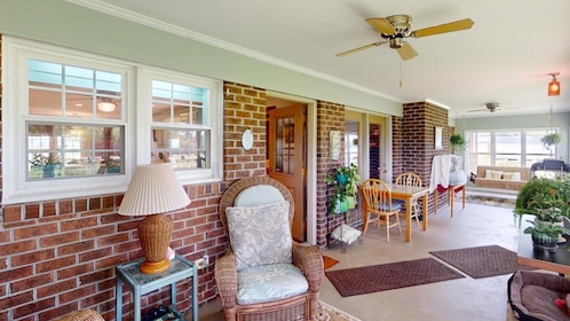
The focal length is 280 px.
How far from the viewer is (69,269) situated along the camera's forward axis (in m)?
1.91

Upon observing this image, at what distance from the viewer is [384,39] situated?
2.31 metres

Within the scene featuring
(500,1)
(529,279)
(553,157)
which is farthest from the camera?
(553,157)

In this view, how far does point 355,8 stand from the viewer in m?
1.81

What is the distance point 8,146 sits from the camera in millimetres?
1712

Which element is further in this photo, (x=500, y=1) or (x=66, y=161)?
(x=66, y=161)

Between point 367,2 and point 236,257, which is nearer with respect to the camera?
point 367,2

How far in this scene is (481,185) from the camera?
817 centimetres

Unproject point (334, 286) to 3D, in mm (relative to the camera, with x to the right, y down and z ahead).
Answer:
(521, 1282, 2928)

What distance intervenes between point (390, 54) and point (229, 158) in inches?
75.6

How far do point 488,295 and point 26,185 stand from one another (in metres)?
3.86

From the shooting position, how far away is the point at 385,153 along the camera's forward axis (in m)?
5.56

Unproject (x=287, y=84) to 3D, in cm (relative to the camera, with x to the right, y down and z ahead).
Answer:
(4, -88, 316)

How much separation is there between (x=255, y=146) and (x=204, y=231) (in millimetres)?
960

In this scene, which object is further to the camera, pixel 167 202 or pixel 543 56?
pixel 543 56

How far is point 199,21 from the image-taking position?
209cm

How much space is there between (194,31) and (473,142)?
30.5 ft

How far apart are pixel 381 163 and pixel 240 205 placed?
3804 mm

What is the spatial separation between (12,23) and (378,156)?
524 cm

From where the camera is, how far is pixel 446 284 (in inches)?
115

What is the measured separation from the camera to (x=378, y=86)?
4271mm

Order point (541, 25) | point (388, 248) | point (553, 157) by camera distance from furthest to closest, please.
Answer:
point (553, 157) → point (388, 248) → point (541, 25)

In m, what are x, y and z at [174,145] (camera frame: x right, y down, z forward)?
(-0.96, -0.14, 2.49)
